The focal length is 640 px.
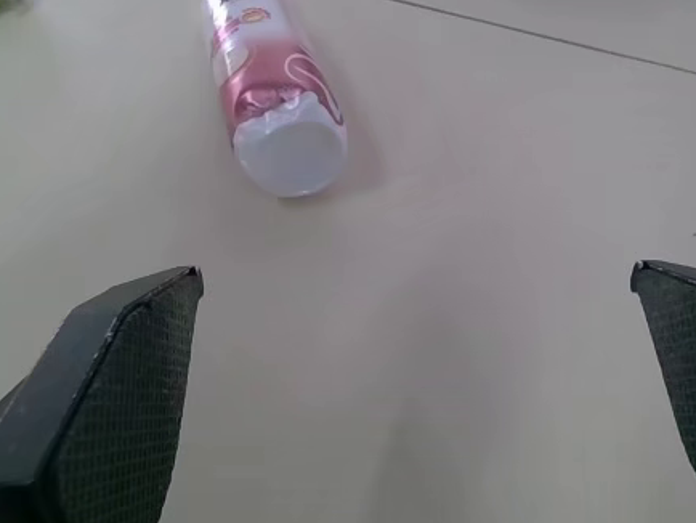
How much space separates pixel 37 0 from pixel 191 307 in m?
0.284

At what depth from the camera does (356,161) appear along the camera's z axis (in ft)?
0.754

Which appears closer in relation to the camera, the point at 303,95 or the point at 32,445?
the point at 32,445

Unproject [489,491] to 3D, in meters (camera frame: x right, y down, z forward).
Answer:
(0.031, 0.050, 0.138)

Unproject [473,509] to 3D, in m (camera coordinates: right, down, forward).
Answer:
(0.027, 0.053, 0.136)

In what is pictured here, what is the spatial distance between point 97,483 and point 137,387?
1.2 cm

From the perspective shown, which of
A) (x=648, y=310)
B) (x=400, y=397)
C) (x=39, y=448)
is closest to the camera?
(x=39, y=448)

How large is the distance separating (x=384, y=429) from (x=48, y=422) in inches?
3.88

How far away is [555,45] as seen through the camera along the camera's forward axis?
27.7cm

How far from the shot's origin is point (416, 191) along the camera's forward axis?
0.714 ft

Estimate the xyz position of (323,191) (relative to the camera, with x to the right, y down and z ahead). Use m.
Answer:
(-0.009, -0.024, 0.220)

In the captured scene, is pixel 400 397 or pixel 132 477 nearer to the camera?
pixel 132 477

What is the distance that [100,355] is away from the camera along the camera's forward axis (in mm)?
68

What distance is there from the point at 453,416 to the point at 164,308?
0.286ft

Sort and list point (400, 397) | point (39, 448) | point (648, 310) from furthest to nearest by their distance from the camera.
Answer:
point (400, 397) → point (648, 310) → point (39, 448)

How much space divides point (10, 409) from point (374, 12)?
0.275 metres

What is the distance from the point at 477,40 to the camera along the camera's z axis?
281 mm

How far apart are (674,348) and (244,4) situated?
0.680 ft

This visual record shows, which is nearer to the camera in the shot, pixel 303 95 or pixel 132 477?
pixel 132 477

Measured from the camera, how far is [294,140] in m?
0.197

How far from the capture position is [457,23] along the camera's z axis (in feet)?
0.954

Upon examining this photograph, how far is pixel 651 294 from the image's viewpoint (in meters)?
0.097

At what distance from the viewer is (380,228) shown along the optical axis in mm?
206
